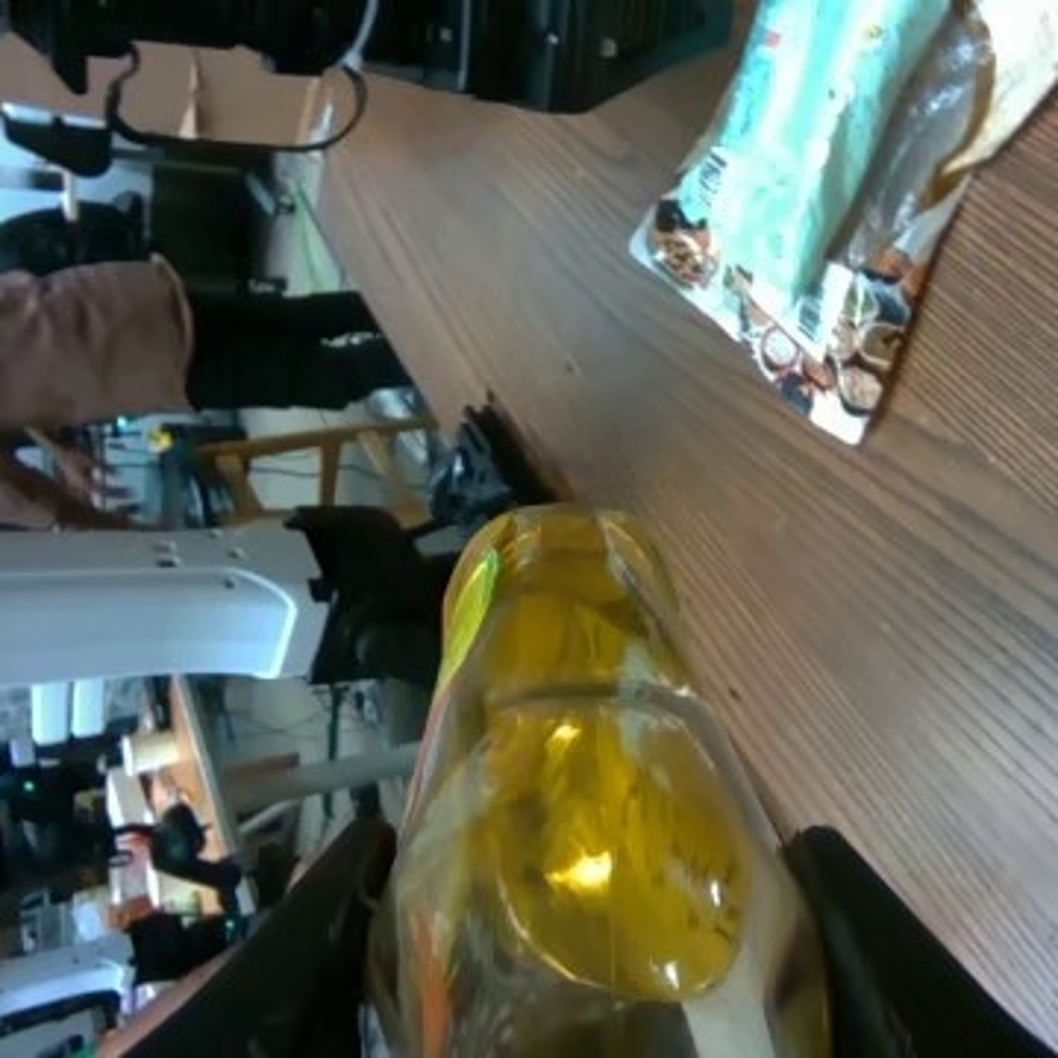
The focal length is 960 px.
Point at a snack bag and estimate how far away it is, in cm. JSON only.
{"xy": [886, 89], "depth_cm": 30.7}
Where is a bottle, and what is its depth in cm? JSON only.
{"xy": [592, 924], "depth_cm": 7.5}
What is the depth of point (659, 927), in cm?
7.5
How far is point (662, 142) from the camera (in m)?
0.484
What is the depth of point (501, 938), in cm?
7.5
